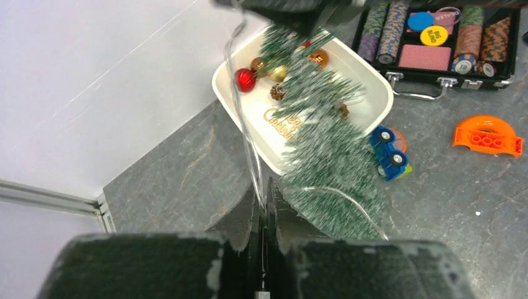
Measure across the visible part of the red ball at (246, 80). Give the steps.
True size: about 5.3 cm
Edges: (243, 68), (249, 90)
Size in the image = sqrt((249 - 243)^2 + (90 - 68)^2) = 23 px
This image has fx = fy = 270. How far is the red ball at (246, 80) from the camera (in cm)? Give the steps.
Distance from the camera = focal length * true size / size in the image = 270 * 5.3 / 23 = 62.2 cm
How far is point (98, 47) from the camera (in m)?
0.472
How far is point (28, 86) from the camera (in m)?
0.455
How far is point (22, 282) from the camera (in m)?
0.480
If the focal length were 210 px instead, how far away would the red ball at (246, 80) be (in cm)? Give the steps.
Distance from the camera = focal length * true size / size in the image = 210 * 5.3 / 23 = 48.4 cm
